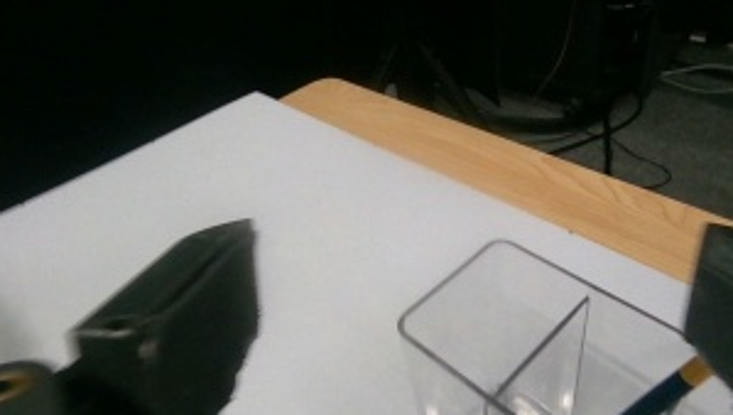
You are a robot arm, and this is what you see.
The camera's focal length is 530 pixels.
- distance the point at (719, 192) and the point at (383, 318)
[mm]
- 1298 millimetres
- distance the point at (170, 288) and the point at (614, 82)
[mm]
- 1710 millimetres
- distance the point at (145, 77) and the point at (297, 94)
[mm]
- 659 millimetres
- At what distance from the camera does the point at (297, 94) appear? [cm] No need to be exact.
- 64 centimetres
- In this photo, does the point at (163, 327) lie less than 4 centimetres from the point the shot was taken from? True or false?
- false
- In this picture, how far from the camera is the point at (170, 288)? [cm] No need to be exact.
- 7 centimetres
